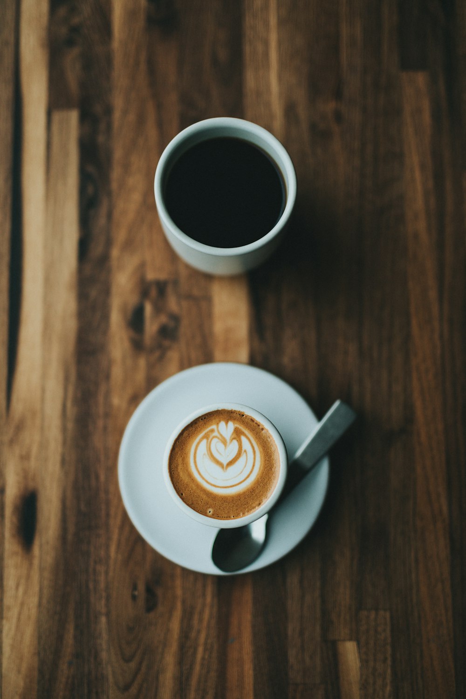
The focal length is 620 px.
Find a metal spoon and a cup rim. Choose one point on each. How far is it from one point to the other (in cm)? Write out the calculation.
Metal spoon: pixel (299, 466), depth ≈ 38.4 cm
Cup rim: pixel (244, 132), depth ≈ 36.2 cm
Offset across the image ≈ 20.3 cm
Depth offset = 38.4 - 36.2 = 2.2 cm
Total distance = √(offset across the image² + depth offset²) = √(20.3² + 2.2²) = 20.4 cm
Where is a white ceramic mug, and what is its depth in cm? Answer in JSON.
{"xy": [211, 252], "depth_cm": 34.8}
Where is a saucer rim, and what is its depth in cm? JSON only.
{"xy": [184, 517], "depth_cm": 38.8}
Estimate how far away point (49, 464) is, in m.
0.431
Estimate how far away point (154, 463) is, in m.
0.392
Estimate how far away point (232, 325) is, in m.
0.434
